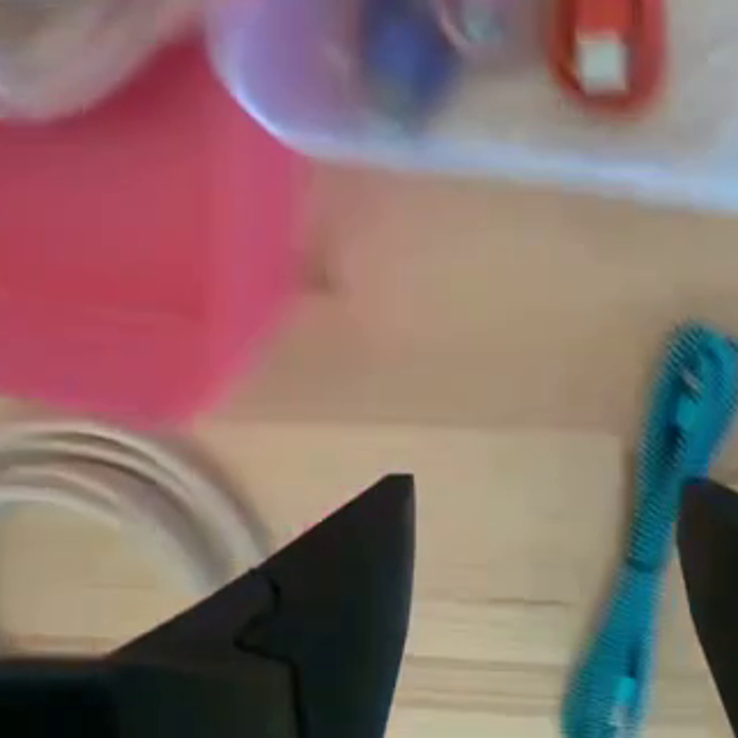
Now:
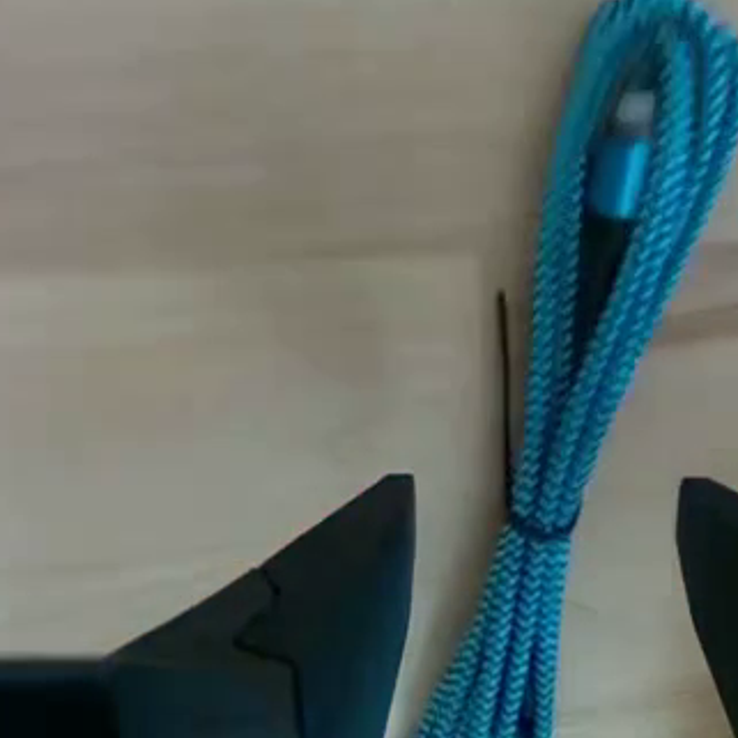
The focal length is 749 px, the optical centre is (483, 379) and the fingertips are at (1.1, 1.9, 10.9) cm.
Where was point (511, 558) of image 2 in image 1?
[624, 585]
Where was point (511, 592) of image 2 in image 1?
[625, 600]
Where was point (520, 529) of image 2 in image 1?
[631, 567]
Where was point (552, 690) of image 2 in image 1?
[647, 658]
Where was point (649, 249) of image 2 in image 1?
[699, 437]
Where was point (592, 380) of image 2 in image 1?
[668, 492]
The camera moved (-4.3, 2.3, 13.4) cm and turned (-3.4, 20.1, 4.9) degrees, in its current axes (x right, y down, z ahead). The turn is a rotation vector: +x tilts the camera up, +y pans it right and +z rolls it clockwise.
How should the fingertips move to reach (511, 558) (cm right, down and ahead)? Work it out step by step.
Match in image 1: (624, 585)
Lens distortion: small
With the camera's turn undone = (624, 585) rotated by (3.4, -20.1, -4.9) degrees = (374, 535)
Shift in x = 374 - 511 = -137 px
Pixels from centre = 374 - 483 = -109 px
Depth = (focal length * move right - pixels from centre * move ahead) / shift = (749 * (-4.3) - (-109) * 13.4) / (-137) = (-3220.7 - (-1460.6)) / (-137) = -1760.1 / (-137) = 12.8 cm
Right of the camera = (x - centre x) * depth / focal length = (511 - 483) * 12.8 / 749 = 0.5 cm
Down from the camera = (y - centre y) * depth / focal length = (558 - 379) * 12.8 / 749 = 3.1 cm
Offset = (right, down, depth) - fingertips = (0.5, 3.1, 12.8) - (1.1, 1.9, 10.9) = (-0.6, 1.2, 1.9) cm
Between the fingers? maybe
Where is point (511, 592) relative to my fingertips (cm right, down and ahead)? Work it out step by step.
Match in image 1: (625, 600)
Lens distortion: small
With the camera's turn undone = (625, 600) rotated by (3.4, -20.1, -4.9) degrees = (376, 549)
Shift in x = 376 - 511 = -135 px
Pixels from centre = 376 - 483 = -107 px
Depth = (focal length * move right - pixels from centre * move ahead) / shift = (749 * (-4.3) - (-107) * 13.4) / (-135) = (-3220.7 - (-1433.8)) / (-135) = -1786.9 / (-135) = 13.2 cm
Right of the camera = (x - centre x) * depth / focal length = (511 - 483) * 13.2 / 749 = 0.5 cm
Down from the camera = (y - centre y) * depth / focal length = (592 - 379) * 13.2 / 749 = 3.8 cm
Offset = (right, down, depth) - fingertips = (0.5, 3.8, 13.2) - (1.1, 1.9, 10.9) = (-0.6, 1.9, 2.3) cm
Between the fingers? no
